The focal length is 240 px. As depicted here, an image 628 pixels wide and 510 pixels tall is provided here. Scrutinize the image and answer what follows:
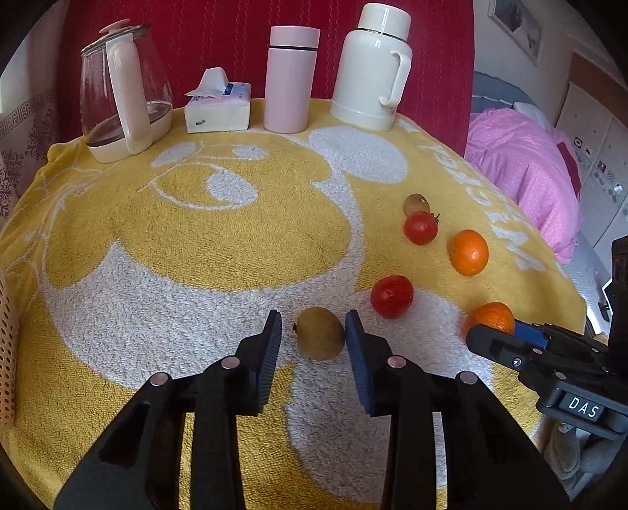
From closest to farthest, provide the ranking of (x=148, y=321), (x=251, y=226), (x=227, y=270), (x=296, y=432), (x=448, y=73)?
(x=296, y=432), (x=148, y=321), (x=227, y=270), (x=251, y=226), (x=448, y=73)

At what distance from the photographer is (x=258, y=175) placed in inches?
8.75

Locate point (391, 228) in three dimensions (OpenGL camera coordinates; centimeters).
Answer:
(7.1, 2.5, -20.5)

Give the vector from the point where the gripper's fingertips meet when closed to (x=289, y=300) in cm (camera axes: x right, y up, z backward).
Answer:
(-1.3, 0.8, -1.9)

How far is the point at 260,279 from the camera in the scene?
0.510 feet

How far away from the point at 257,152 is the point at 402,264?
0.187 meters

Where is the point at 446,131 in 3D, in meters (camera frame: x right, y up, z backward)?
(0.628, 0.582, -0.881)

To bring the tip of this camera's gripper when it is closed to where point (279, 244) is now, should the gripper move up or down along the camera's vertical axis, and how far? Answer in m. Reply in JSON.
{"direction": "up", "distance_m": 0.043}

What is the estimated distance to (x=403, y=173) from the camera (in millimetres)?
274

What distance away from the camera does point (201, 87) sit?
286 mm

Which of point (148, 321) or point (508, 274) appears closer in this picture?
point (148, 321)

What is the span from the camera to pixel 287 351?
0.128 metres

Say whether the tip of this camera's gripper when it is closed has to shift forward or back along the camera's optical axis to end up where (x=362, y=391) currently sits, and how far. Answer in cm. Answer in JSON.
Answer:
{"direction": "back", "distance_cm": 5.3}

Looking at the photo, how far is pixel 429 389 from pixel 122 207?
10.10 inches

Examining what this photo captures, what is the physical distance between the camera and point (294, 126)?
305 mm

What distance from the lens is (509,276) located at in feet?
0.626

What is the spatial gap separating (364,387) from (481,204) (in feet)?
1.033

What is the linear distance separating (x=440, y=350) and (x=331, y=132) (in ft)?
1.010

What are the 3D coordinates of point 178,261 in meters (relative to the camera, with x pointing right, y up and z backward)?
(-0.094, -0.003, -0.154)

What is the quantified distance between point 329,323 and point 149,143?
32.3 centimetres

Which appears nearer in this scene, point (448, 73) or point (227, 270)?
point (227, 270)

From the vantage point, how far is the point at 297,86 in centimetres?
26.0

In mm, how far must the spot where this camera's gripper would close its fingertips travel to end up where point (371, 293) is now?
43

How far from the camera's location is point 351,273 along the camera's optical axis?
0.554ft

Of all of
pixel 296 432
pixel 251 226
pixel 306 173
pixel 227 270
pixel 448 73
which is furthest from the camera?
pixel 448 73

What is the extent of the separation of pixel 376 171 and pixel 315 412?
253 mm
